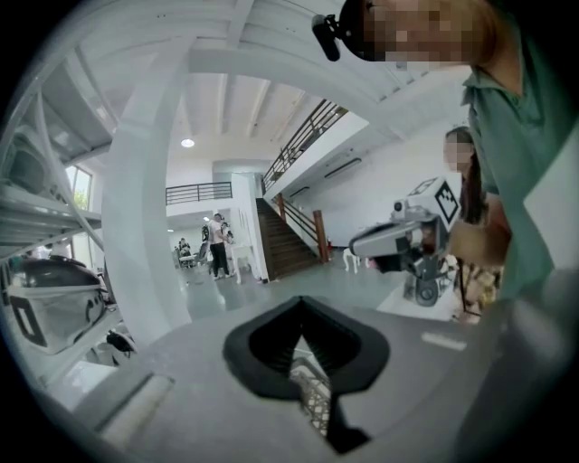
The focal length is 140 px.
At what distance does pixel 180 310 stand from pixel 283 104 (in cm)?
663.7

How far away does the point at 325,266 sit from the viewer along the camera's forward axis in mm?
3146

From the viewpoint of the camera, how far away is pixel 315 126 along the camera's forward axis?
3.045 m

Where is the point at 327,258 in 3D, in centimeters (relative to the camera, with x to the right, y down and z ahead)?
(86.5, 75.4, 348.1)

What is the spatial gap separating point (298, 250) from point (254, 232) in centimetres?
149.1

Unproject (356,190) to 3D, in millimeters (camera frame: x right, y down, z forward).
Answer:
(1823, -1142, 3679)

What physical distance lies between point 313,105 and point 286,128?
1.943 metres

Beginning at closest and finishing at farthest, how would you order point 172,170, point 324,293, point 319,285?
point 324,293, point 319,285, point 172,170

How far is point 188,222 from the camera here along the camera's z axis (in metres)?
5.701

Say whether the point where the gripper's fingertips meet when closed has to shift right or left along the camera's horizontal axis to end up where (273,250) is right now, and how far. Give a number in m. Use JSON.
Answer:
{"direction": "left", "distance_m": 0.532}

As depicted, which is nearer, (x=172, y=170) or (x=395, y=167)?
(x=395, y=167)

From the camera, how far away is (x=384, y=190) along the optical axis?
9.806 feet

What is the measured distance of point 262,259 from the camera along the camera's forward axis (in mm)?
2566

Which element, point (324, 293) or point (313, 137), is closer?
point (324, 293)

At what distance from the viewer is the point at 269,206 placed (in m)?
5.743

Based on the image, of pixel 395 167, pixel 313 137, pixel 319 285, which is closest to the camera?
pixel 319 285

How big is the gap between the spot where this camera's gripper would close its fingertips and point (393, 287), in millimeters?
2203

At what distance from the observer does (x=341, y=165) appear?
371.0cm

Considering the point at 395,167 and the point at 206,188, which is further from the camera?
the point at 206,188

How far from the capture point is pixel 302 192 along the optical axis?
5.609 metres

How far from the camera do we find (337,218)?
4523mm

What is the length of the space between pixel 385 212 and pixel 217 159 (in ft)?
22.813

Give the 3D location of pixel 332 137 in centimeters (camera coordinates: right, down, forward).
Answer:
(78.3, -187.8, 242.7)

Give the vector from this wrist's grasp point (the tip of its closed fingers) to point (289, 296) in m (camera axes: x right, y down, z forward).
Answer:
(-0.070, 0.955, 1.825)

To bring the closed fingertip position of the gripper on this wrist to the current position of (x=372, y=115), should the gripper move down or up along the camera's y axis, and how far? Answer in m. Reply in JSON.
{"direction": "up", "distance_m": 1.743}

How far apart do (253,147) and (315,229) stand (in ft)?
17.951

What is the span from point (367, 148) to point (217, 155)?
20.277ft
